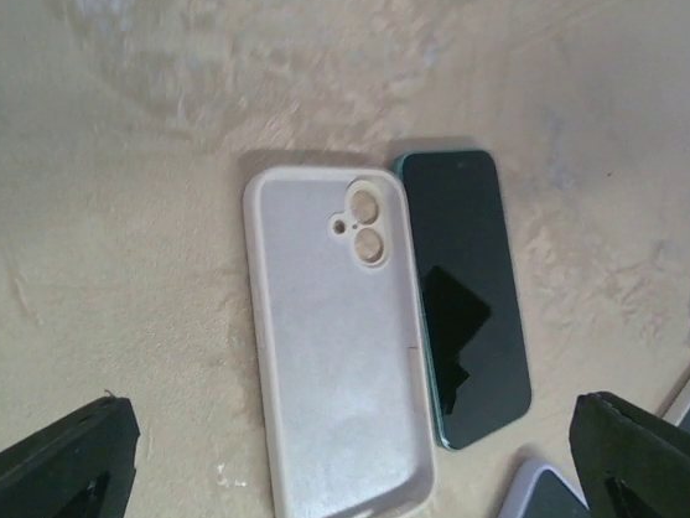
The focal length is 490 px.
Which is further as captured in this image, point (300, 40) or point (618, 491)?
point (300, 40)

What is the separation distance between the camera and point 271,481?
0.188m

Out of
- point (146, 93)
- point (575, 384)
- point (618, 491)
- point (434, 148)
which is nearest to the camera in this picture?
point (618, 491)

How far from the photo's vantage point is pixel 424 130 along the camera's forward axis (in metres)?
0.250

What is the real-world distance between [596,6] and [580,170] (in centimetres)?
14.1

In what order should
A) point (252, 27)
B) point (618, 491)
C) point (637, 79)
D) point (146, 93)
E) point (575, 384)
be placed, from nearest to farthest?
point (618, 491), point (146, 93), point (252, 27), point (575, 384), point (637, 79)

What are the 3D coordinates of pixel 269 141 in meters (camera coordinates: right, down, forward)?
(-0.031, -0.049, 0.200)

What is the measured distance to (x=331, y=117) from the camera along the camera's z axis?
219 mm

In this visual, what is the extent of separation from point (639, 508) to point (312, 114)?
18.1 cm

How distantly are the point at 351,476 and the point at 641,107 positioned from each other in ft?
1.214

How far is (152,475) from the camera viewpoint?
0.542ft

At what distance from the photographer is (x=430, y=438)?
231 millimetres

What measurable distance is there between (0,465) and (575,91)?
371 mm

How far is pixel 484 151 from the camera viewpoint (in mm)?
261

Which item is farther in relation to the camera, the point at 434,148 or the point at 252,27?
the point at 434,148

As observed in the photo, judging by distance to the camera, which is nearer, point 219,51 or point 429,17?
point 219,51

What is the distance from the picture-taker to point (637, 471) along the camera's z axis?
74mm

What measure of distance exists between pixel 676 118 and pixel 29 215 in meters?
0.494

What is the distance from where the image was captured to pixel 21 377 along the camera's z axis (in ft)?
0.482

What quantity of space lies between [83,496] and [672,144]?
0.488 m

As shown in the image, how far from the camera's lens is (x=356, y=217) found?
221 millimetres

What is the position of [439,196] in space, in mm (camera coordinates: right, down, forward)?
(47, -31, 240)

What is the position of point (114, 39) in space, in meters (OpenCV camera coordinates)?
(-0.082, -0.078, 0.170)
